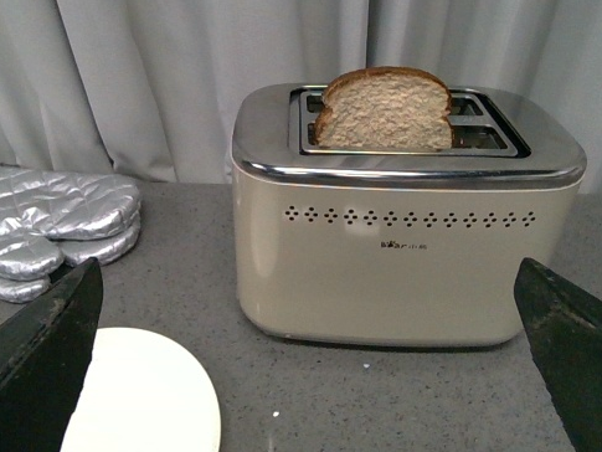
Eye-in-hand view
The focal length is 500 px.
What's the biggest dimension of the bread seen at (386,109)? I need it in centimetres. 8.9
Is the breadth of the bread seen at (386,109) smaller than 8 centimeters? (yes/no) Yes.
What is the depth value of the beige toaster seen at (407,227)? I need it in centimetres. 33.7
